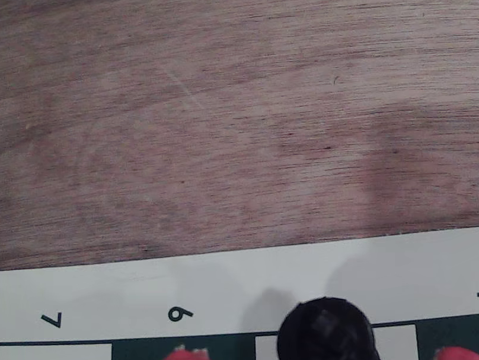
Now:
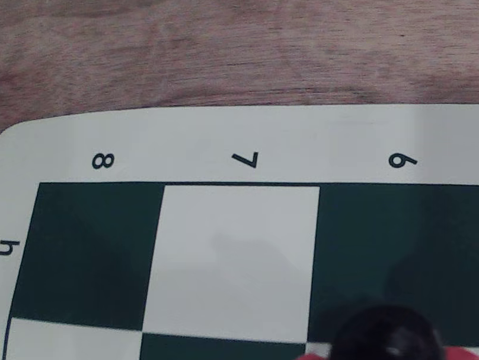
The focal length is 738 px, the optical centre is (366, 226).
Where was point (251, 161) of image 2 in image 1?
[56, 321]
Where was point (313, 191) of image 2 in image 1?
[107, 348]
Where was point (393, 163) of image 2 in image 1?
[172, 316]
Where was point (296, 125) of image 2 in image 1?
[90, 284]
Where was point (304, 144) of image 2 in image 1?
[98, 303]
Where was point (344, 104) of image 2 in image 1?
[131, 259]
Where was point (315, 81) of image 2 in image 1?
[106, 237]
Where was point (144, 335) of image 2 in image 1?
out of view
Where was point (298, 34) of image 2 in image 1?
[92, 190]
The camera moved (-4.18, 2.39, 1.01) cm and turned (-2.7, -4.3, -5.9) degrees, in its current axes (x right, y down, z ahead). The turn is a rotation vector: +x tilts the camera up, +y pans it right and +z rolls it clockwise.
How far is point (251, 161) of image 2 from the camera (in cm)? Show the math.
Same point in image 1: (56, 321)
Lens distortion: too large to triangulate
Depth ~ 17.1 cm
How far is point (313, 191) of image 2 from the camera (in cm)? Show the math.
Same point in image 1: (107, 348)
Lens distortion: too large to triangulate
Depth ~ 16.6 cm
